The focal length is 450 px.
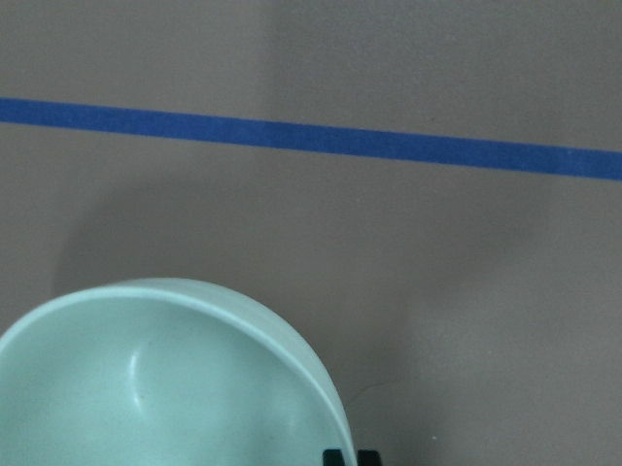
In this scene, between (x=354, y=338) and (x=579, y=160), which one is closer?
(x=579, y=160)

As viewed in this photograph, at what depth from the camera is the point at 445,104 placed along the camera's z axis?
16.1 centimetres

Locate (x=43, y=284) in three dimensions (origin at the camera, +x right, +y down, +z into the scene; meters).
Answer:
(-0.120, 0.024, 0.200)

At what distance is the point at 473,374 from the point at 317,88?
129 millimetres

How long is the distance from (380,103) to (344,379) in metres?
0.11

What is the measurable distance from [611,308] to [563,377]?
0.03 metres

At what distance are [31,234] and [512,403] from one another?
0.708ft

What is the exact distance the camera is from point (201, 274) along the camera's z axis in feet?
0.62

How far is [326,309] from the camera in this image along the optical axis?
18.4 cm

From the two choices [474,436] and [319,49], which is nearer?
[319,49]

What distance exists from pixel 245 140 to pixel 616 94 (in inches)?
5.20

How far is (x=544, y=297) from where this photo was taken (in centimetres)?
17.1

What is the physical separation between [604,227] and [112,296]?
18.1cm

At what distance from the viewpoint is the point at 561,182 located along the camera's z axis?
16.1 centimetres

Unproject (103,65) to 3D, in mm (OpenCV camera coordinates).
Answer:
(-81, -65, 174)

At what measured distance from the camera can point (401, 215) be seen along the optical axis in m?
0.17

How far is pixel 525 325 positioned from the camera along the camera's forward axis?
17.5 centimetres

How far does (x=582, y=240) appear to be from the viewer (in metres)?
0.17

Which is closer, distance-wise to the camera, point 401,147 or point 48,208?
point 401,147

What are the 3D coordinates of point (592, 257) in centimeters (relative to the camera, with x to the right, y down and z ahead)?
(10.4, 1.0, 16.6)

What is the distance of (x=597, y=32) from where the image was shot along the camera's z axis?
0.489 feet
